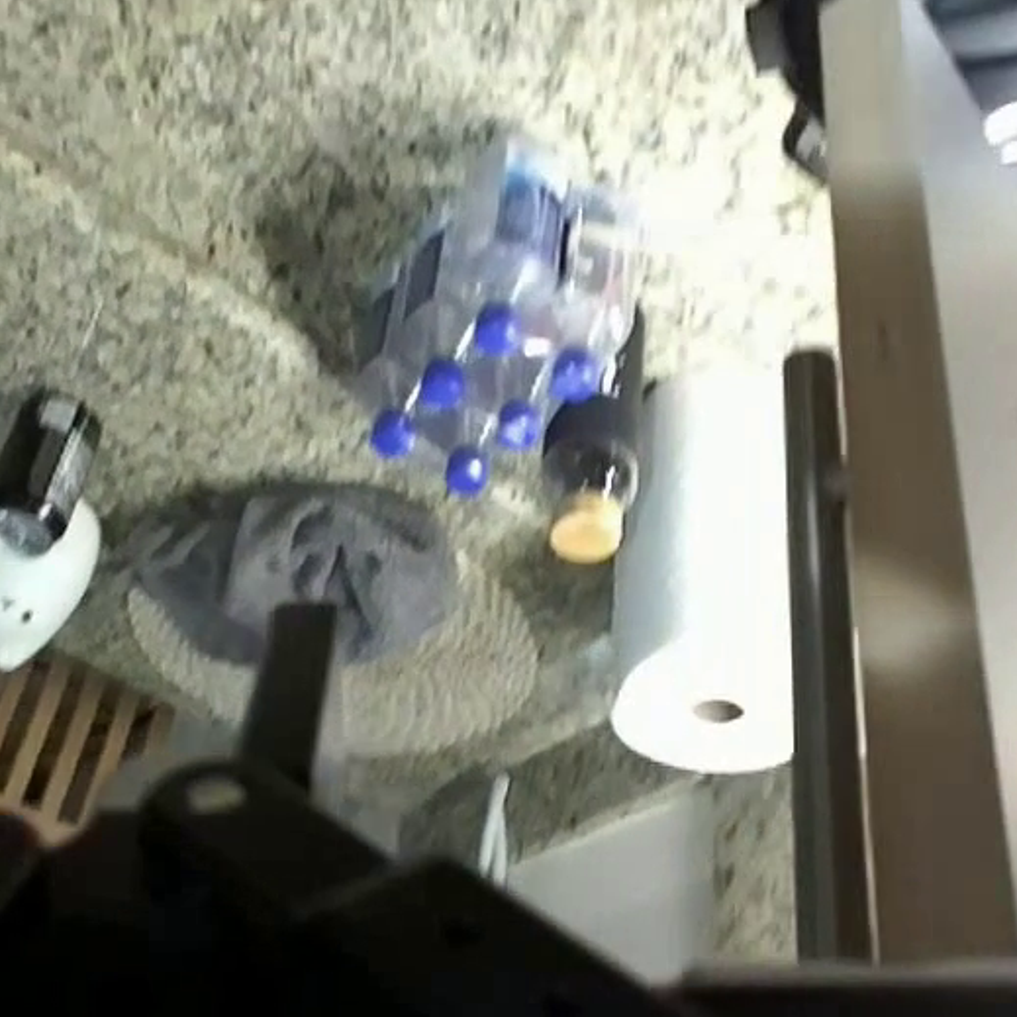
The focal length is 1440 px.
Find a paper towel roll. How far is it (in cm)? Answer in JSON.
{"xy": [702, 631], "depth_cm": 102.9}
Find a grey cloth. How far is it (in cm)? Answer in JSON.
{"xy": [283, 543], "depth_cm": 115.2}
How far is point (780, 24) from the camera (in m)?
0.690
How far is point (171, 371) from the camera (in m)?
1.083
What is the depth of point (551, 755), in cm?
144.9
